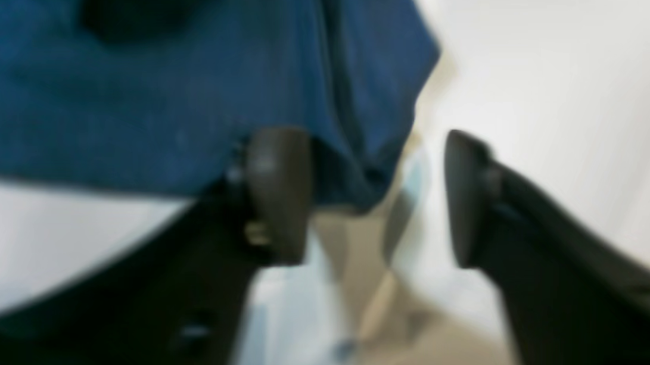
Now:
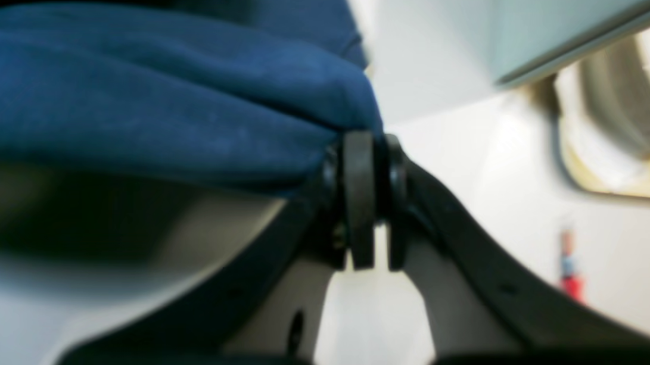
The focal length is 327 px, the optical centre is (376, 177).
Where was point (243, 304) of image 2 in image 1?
on the gripper
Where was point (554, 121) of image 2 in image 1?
out of view
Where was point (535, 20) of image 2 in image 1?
out of view
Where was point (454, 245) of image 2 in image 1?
on the gripper
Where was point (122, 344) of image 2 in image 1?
on the gripper
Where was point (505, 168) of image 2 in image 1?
out of view
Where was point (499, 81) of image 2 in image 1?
out of view
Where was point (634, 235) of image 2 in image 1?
out of view
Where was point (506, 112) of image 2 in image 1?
out of view
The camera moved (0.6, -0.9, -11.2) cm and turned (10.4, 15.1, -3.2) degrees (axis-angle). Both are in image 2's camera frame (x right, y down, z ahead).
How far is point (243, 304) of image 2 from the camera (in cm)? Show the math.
In image 1: it moves with the camera, so can't triangulate
Depth by eye ≈ 5.5 cm
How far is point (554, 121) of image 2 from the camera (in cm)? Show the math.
In image 1: out of view, so can't triangulate
Depth by eye ≈ 33.7 cm
